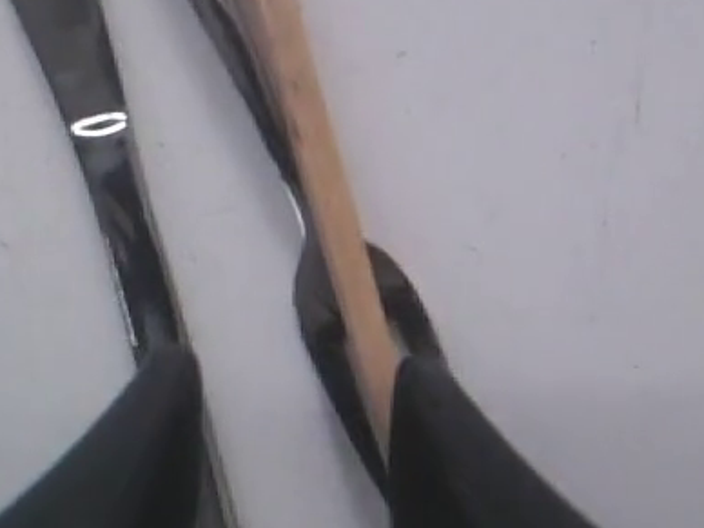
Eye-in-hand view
Q1. Distance of the spot at pixel [42, 167] from camera < 3 inches?
A1. no

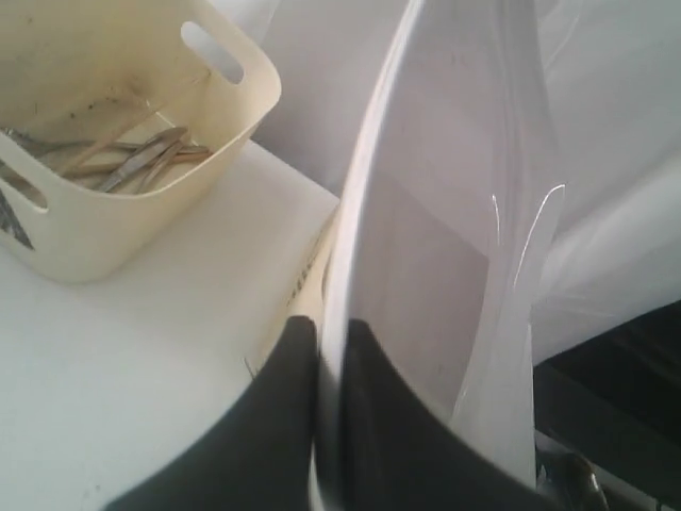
Q2. Distance of the spot at pixel [110, 357] from camera < 20 inches?
A2. yes

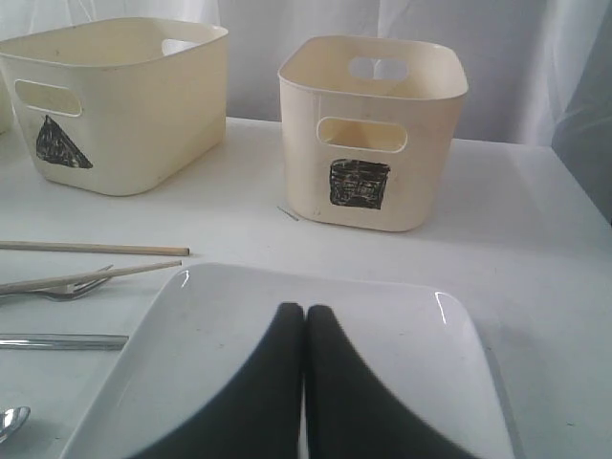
Q3. Distance of the spot at pixel [194, 115] from camera < 30 inches?
A3. yes

